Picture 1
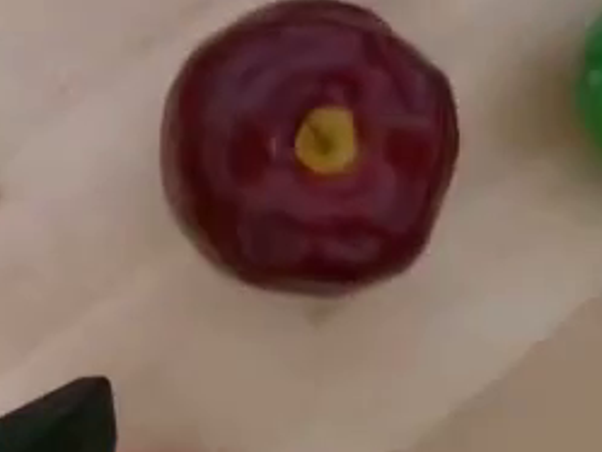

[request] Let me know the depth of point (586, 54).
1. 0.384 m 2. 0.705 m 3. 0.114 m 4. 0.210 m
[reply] 4.
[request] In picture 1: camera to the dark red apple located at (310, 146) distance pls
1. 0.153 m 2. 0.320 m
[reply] 1.
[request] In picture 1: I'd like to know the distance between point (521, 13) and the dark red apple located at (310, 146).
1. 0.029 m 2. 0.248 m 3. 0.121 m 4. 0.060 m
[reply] 3.
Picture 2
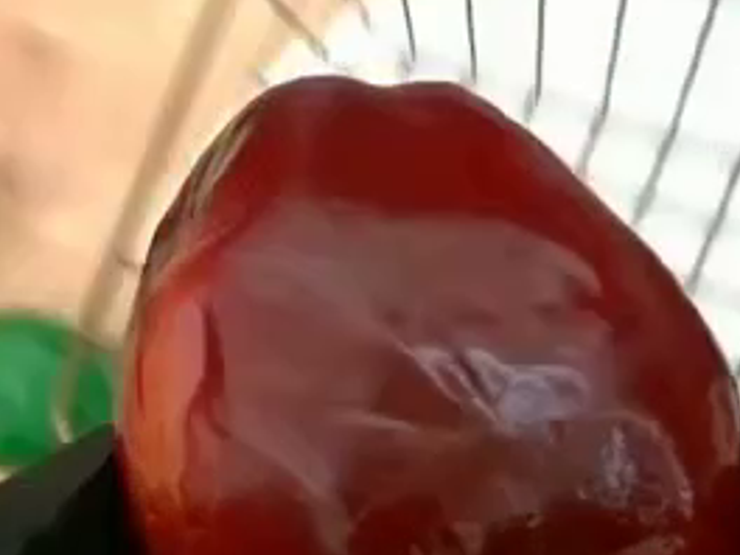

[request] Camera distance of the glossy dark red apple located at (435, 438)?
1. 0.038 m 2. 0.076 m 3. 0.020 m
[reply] 2.
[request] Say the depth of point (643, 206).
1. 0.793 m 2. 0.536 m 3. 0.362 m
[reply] 3.
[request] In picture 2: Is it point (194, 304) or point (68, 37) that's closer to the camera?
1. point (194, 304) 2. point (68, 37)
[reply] 1.
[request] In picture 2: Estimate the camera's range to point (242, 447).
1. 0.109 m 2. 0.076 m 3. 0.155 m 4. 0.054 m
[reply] 2.
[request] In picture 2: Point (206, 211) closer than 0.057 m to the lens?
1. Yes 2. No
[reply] 2.
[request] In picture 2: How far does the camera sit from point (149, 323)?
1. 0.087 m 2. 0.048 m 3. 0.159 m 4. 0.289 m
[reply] 1.
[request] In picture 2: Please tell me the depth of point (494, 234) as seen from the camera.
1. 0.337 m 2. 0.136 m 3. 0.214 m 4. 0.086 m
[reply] 4.
